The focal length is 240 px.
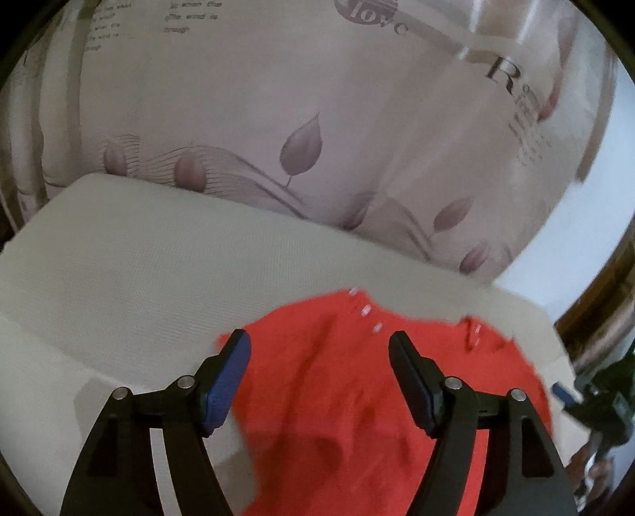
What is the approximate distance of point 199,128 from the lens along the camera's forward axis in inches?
9.93

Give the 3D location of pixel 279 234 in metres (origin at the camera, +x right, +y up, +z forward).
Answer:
(-0.047, 0.040, 0.299)

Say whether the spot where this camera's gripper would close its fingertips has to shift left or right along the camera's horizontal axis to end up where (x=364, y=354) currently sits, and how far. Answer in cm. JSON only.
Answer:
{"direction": "right", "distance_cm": 4.2}

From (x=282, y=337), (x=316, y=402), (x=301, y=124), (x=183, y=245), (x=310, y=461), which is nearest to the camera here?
(x=310, y=461)

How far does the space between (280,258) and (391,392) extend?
0.590 ft

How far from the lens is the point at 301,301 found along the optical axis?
0.22 meters

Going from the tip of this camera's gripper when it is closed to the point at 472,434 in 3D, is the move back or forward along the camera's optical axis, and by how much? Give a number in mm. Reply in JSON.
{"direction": "back", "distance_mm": 84}

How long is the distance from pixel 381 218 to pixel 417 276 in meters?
0.10

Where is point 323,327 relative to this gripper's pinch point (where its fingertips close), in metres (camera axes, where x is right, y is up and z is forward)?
(0.005, -0.018, 0.079)

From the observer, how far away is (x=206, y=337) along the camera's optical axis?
17.2 centimetres

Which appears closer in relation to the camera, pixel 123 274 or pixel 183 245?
pixel 123 274

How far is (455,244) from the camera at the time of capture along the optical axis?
0.37 m

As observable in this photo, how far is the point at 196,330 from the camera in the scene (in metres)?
0.17

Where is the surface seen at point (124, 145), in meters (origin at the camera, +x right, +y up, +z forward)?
(-0.294, 0.186, 0.247)

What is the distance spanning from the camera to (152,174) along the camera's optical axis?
28.9cm

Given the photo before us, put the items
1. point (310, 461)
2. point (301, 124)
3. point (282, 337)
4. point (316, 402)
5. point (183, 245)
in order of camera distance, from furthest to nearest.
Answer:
point (301, 124) → point (183, 245) → point (282, 337) → point (316, 402) → point (310, 461)

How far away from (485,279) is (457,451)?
506mm

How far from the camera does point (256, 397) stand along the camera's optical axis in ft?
0.49

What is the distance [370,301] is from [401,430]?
0.14m

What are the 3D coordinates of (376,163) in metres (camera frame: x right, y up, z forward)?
(0.077, 0.135, 0.291)

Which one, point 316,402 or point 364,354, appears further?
point 364,354

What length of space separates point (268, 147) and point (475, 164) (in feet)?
0.89

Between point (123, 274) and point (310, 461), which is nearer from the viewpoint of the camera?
point (310, 461)

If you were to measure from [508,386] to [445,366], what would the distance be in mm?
129

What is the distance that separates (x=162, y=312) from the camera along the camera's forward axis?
17.1cm

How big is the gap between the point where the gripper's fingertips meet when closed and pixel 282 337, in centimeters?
7.0

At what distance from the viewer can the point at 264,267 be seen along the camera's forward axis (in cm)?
25.1
